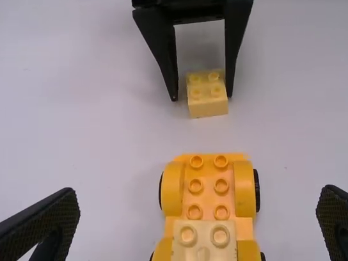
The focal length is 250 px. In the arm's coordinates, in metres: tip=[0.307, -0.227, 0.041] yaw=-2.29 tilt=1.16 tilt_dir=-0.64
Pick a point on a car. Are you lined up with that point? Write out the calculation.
Car: pixel (209, 198)
Spot straight below the gripper: (213, 228)
Gap right in the picture ≈ -0.004 m
Gap up in the picture ≈ 0.022 m
Picture right, in the arm's axes = (cos(yaw), sin(yaw)) = (cos(-2.29), sin(-2.29)) = (-0.659, -0.752)
Picture up, in the arm's axes = (-sin(yaw), cos(yaw)) = (0.752, -0.659)
Move = gap right × picture right + gap up × picture up = -0.004 × (-0.659, -0.752) + 0.022 × (0.752, -0.659) = (0.019, -0.011) m
New position = tip + move = (0.307, -0.227) + (0.019, -0.011) = (0.326, -0.238) m
Distance to move = √(0.019² + (-0.011)²) = 0.022 m
Lined up (within 0.02 m)? 0.022 ≥ 0.02, so no
